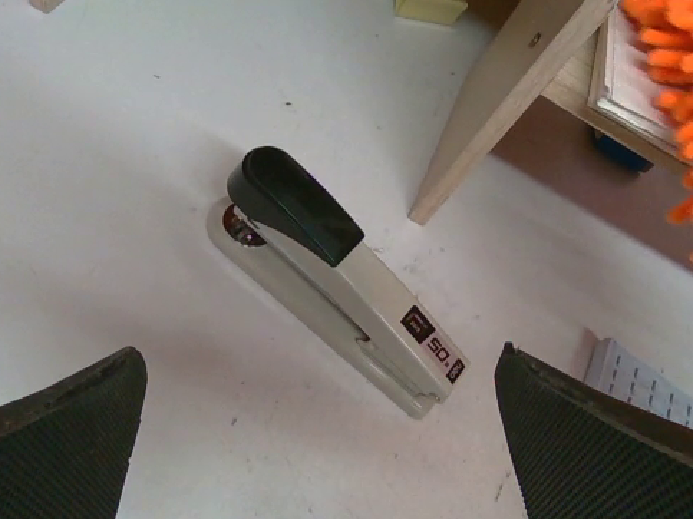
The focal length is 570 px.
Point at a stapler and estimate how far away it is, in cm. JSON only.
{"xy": [283, 228], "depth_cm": 25.2}
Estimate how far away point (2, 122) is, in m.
0.28
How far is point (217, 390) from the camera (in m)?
0.26
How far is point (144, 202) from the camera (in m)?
0.29
